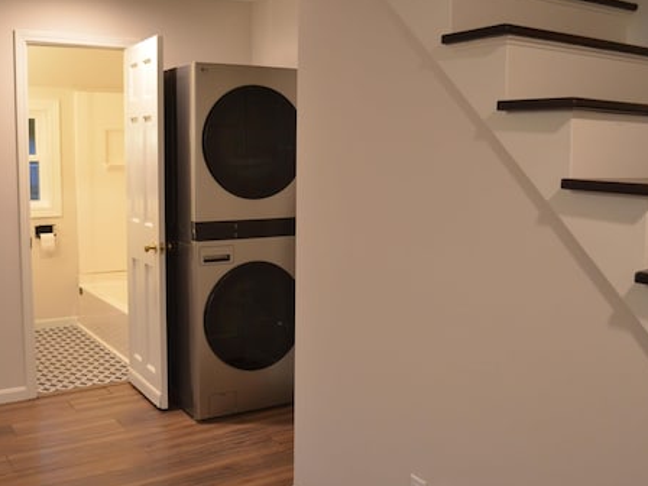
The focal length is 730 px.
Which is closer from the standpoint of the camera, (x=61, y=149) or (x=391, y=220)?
(x=391, y=220)

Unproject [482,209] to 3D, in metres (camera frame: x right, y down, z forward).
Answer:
(0.43, -0.09, 2.00)

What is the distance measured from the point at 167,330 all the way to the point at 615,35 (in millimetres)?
2590

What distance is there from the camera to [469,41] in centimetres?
189

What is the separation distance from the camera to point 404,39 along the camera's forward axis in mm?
2179

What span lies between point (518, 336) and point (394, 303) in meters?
0.47

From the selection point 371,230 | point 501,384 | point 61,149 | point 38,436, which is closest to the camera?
point 501,384

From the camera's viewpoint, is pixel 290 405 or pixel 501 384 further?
pixel 290 405

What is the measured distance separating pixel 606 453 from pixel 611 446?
2cm

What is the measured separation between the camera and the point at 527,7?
7.02ft

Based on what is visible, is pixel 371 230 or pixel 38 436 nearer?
pixel 371 230

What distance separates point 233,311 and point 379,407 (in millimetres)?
1581

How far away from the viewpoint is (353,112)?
240 cm

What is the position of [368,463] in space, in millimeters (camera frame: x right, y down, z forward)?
(146, 741, 2472)

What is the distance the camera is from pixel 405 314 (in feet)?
7.42

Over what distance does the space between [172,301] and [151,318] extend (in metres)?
0.15

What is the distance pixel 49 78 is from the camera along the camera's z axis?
17.9 feet

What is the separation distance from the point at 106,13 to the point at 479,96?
2808 mm

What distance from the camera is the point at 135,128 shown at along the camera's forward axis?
3939 millimetres

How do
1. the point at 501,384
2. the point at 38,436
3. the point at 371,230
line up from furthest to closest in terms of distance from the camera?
the point at 38,436
the point at 371,230
the point at 501,384

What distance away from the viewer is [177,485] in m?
3.03

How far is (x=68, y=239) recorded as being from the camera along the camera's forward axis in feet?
18.7

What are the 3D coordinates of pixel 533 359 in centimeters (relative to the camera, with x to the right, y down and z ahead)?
(53, 30, 190)
